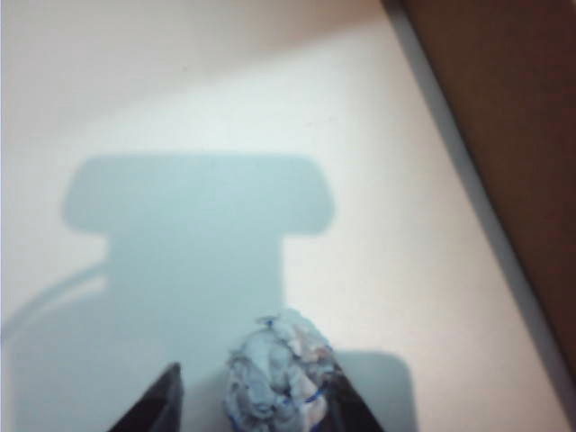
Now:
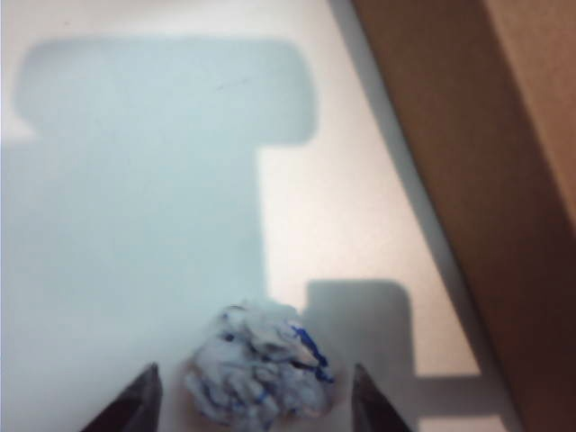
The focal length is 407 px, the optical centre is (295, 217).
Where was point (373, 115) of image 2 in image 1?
[445, 150]
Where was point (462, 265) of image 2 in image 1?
[541, 292]
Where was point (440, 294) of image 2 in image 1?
[519, 325]
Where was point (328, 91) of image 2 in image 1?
[404, 128]
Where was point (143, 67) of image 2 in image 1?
[243, 105]
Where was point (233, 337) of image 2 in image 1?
moved
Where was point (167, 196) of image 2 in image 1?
[254, 215]
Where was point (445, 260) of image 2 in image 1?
[522, 289]
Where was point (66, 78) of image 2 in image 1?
[176, 111]
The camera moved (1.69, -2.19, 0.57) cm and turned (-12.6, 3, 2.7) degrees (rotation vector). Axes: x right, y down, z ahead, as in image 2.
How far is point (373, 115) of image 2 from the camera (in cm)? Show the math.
In image 1: (445, 150)
Lens distortion: small
With the camera's turn undone = (445, 150) rotated by (12.6, -3, -2.7) degrees = (424, 48)
Parallax in y = 48 - 115 = -67 px
Pixels from centre = 48 - 217 = -169 px
Depth = (focal length * move down - pixels from centre * move ahead) / parallax = (407 * (-2.19) - (-169) * 0.57) / (-67) = (-891.33 - (-96.33)) / (-67) = -795 / (-67) = 11.9 cm
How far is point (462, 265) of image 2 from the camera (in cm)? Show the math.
In image 1: (541, 292)
Lens distortion: small
With the camera's turn undone = (541, 292) rotated by (12.6, -3, -2.7) degrees = (511, 190)
Parallax in y = 190 - 265 = -75 px
Pixels from centre = 190 - 217 = -27 px
Depth = (focal length * move down - pixels from centre * move ahead) / parallax = (407 * (-2.19) - (-27) * 0.57) / (-75) = (-891.33 - (-15.39)) / (-75) = -875.94 / (-75) = 11.7 cm
